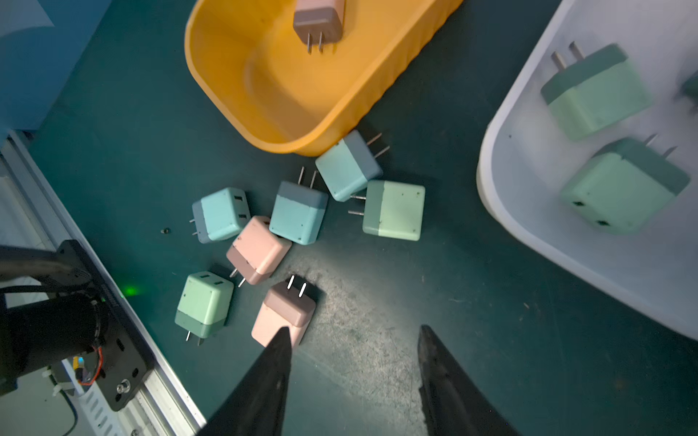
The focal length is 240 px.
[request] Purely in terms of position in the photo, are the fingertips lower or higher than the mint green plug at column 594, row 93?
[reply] The fingertips are lower in the photo.
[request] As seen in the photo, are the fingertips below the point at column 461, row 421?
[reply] No.
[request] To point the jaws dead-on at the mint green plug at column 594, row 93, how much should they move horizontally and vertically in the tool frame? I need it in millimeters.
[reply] Move the gripper 158mm to the right and 79mm up.
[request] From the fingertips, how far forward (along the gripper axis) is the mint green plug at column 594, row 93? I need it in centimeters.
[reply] Estimated 11.6cm.
